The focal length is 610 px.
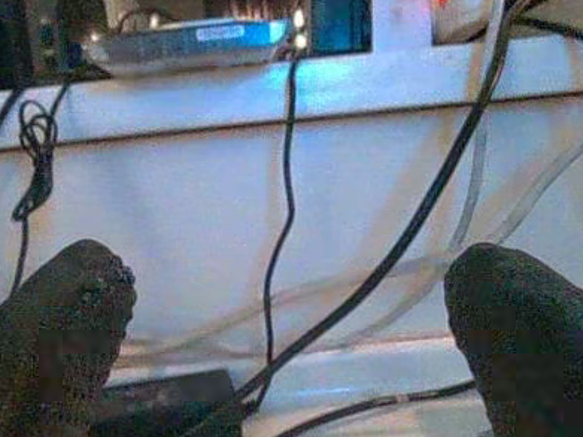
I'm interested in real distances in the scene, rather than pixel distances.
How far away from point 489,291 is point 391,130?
324 mm

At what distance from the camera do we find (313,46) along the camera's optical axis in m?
0.445

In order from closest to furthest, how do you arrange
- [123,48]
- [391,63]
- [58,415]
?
1. [58,415]
2. [123,48]
3. [391,63]

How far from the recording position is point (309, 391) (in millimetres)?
412

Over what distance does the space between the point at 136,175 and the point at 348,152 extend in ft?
0.463

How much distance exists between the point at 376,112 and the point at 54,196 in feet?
0.725

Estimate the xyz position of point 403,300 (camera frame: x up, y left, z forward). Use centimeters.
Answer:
(-5.6, -7.6, 42.3)

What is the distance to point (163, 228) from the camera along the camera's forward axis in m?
0.401

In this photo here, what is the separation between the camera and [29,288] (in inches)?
3.25

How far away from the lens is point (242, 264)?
406 mm

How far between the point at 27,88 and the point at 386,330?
0.941 feet

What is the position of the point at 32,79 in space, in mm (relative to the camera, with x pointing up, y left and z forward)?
(88, 164, 371)

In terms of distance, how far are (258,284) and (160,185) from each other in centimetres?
9.3

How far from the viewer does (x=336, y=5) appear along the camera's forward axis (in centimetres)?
44.5

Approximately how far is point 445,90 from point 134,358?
0.266 m

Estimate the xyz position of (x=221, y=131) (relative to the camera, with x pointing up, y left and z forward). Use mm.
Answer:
(57, 47, 400)

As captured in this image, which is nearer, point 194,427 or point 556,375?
point 556,375

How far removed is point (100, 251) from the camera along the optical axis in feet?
0.326

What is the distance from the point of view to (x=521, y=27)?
405 mm

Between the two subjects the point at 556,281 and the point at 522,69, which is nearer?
the point at 556,281

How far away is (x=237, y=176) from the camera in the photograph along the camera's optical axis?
402 millimetres

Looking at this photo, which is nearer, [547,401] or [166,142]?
[547,401]

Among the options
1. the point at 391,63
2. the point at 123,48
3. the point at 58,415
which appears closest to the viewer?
the point at 58,415
